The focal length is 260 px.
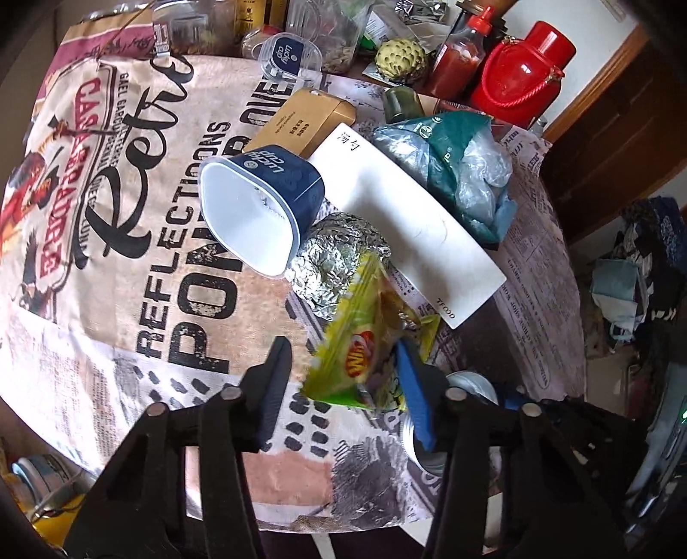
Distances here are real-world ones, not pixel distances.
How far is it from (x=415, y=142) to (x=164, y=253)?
192 mm

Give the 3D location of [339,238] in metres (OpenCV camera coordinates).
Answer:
(-0.002, -0.020, 0.133)

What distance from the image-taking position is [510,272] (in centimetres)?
20.6

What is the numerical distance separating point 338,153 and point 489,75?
268 millimetres

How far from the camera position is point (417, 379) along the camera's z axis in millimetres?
85

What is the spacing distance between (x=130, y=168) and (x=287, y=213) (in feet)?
0.606

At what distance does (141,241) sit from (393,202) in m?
0.178

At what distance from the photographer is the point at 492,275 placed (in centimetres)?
14.6

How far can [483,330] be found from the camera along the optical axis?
0.592 feet

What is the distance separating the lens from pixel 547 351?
18.8cm

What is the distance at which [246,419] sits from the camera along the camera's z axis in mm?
65

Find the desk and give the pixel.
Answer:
[107, 267]

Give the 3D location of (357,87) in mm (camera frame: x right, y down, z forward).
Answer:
(15, -220, 250)

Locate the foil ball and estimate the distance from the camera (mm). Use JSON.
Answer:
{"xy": [339, 258], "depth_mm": 130}

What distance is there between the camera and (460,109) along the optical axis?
0.264 meters

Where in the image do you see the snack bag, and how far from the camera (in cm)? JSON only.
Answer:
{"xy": [365, 344], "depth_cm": 10.1}

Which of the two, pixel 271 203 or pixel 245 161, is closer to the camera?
pixel 245 161

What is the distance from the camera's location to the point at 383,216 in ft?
0.539

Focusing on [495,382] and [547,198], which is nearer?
[495,382]

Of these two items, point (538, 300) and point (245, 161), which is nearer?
point (245, 161)
